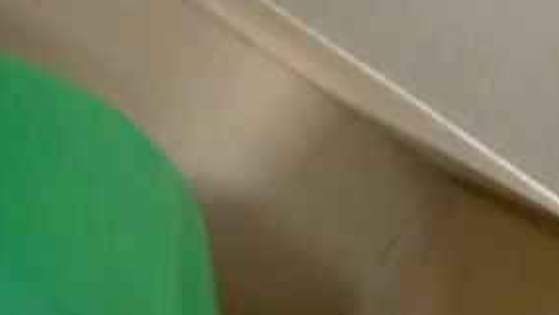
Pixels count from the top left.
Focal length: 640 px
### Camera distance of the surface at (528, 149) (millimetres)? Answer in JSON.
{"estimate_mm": 152}

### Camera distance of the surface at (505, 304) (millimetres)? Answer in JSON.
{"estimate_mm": 182}

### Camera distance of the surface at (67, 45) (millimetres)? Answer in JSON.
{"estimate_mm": 226}

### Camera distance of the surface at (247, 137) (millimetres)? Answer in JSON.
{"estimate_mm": 240}

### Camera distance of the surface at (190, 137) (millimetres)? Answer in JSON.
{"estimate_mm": 237}

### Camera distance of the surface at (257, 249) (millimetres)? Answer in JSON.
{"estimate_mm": 247}

